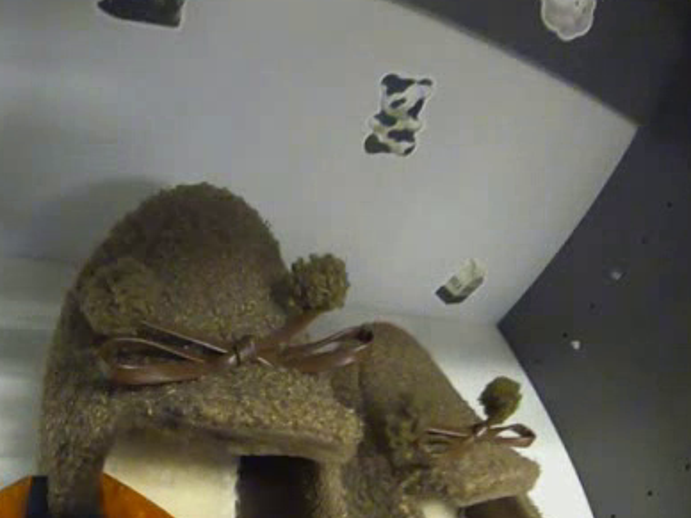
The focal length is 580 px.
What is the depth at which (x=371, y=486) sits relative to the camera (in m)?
0.207

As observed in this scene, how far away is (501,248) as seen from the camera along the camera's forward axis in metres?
0.406

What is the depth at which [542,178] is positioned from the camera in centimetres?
37.5

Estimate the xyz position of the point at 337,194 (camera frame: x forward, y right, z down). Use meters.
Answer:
(0.319, -0.004, -0.039)

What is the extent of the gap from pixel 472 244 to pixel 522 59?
14.2 centimetres

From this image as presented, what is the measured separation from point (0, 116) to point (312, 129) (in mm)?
155

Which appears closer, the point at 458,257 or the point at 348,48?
the point at 348,48

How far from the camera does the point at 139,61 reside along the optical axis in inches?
8.95

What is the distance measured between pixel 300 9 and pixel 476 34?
0.103 meters

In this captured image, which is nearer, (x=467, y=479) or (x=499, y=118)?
(x=467, y=479)

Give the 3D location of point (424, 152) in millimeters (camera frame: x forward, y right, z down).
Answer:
(322, 49, -65)

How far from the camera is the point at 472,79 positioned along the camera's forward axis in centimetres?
30.2

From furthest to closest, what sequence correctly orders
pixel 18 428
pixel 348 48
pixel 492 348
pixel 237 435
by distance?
1. pixel 492 348
2. pixel 348 48
3. pixel 18 428
4. pixel 237 435

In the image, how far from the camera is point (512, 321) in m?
0.459

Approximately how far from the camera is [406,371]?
10.03 inches

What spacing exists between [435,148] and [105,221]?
191 millimetres

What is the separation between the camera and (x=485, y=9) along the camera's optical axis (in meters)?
0.277

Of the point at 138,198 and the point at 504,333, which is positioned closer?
the point at 138,198

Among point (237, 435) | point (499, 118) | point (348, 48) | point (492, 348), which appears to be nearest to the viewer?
point (237, 435)

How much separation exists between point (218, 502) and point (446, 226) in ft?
0.834

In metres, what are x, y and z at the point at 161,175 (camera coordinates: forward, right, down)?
(0.270, -0.091, -0.048)

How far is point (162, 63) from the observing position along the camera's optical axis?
233mm

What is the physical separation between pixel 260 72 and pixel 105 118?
78mm
